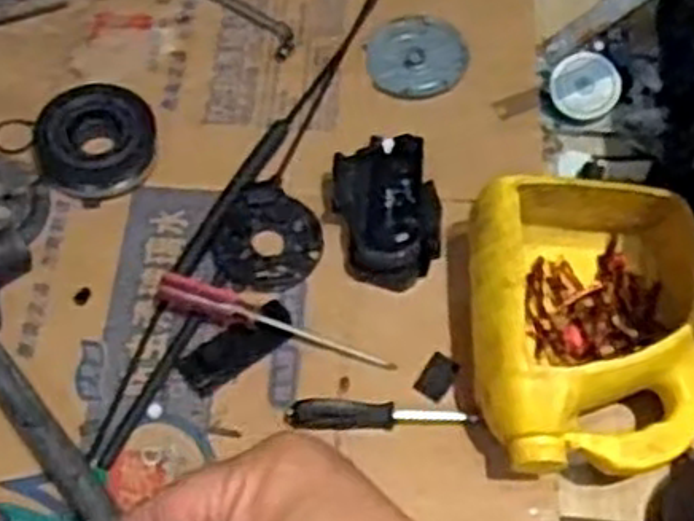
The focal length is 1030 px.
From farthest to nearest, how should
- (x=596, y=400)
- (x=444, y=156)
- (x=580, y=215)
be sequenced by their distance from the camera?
(x=444, y=156)
(x=580, y=215)
(x=596, y=400)

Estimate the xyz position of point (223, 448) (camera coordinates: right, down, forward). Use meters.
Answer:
(-0.096, 0.146, 0.808)

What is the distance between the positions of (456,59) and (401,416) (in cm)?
39.0

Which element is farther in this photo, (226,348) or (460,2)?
(460,2)

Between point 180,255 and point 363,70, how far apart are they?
0.278 meters

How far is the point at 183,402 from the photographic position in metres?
0.825

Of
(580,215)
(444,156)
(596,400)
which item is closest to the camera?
(596,400)

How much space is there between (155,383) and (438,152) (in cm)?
34.3

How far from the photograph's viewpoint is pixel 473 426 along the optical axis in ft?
2.674

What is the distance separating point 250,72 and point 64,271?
0.902 ft

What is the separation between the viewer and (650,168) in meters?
0.957

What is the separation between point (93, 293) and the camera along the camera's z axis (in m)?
0.884

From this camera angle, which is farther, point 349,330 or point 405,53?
point 405,53

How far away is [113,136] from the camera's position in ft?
3.090

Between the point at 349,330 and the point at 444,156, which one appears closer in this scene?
the point at 349,330

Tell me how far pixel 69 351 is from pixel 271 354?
167 millimetres

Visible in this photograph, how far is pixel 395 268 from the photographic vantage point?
87.5 cm

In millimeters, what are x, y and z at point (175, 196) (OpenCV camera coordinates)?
(-156, -58, 941)

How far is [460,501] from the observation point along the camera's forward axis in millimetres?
779

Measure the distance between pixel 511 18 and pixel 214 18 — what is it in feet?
1.004

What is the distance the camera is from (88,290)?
0.885 metres

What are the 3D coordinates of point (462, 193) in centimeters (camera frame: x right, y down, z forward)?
(10.6, -6.1, 94.4)

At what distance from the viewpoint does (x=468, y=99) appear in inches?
39.24
